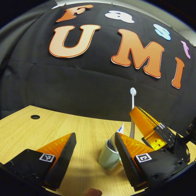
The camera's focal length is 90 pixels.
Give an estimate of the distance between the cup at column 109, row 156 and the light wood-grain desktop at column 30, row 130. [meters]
about 0.364 meters
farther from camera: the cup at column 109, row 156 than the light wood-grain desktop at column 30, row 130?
no
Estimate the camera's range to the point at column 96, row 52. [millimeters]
about 450 millimeters
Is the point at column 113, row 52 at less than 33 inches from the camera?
yes
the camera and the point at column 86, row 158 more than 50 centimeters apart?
no
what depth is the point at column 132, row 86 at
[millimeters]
about 530 millimeters
